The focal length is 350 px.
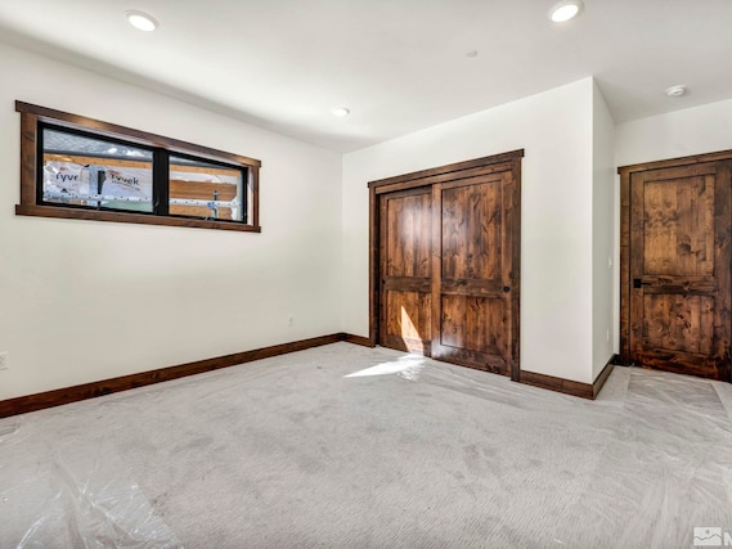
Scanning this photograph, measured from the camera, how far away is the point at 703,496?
1.70 metres

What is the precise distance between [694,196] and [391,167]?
3084 millimetres

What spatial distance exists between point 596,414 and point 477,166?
2.43 m

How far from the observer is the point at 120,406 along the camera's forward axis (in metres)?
2.67

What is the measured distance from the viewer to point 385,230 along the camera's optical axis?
4.63 metres

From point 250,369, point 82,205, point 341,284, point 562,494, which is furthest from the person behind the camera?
point 341,284

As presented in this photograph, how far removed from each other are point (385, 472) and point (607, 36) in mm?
3109

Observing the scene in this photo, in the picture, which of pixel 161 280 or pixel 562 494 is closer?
pixel 562 494

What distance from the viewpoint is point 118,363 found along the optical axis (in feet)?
9.80

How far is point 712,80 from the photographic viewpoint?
9.76 feet

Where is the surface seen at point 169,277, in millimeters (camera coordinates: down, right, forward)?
(24, -1867, 3303)

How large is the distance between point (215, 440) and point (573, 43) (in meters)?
3.58

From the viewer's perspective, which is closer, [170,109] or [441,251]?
[170,109]

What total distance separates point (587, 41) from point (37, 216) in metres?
4.15

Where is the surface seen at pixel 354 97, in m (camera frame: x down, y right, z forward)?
(-1.66, -0.11, 3.29)

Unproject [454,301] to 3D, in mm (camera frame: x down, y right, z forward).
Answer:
(299, 982, 3938)

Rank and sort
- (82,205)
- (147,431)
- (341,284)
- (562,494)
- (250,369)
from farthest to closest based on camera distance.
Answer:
(341,284), (250,369), (82,205), (147,431), (562,494)

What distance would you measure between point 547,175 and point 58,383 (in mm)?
4398

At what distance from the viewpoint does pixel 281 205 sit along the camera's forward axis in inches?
168

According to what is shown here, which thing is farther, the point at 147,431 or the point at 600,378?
the point at 600,378

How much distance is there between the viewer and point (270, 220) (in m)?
4.14

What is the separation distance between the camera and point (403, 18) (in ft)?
7.30

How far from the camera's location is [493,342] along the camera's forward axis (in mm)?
3600
